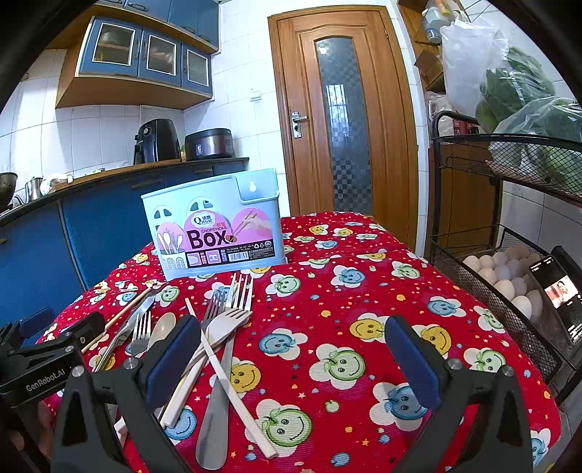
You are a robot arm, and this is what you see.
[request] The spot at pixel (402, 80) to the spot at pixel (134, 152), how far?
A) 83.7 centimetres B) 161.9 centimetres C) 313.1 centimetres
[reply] B
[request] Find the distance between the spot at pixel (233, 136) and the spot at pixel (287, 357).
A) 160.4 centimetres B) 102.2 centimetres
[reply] A
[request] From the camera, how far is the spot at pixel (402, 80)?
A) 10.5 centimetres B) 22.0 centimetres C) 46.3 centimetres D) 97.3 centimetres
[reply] D
